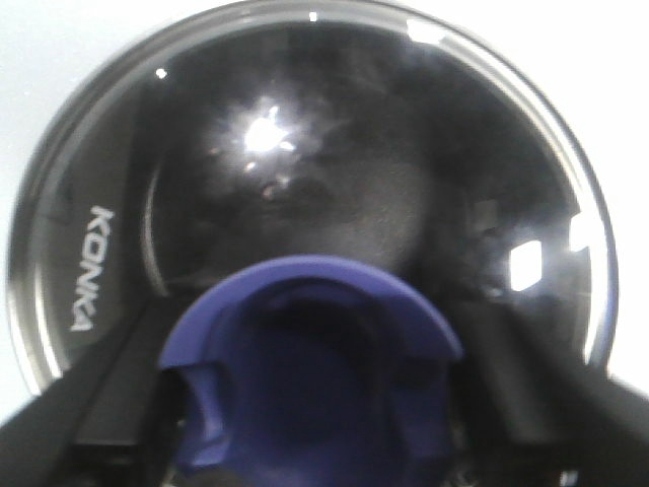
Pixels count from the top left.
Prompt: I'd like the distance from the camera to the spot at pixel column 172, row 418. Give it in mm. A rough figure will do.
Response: 88 millimeters.

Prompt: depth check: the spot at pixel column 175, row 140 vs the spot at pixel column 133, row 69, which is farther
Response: The spot at pixel column 175, row 140.

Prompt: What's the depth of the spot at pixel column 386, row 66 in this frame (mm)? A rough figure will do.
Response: 183 millimeters.

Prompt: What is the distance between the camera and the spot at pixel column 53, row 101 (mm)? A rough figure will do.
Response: 216 millimeters.

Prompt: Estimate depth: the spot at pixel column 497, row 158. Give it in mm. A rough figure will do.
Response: 186 millimeters.

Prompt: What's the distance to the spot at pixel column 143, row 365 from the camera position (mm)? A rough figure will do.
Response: 86 millimeters.

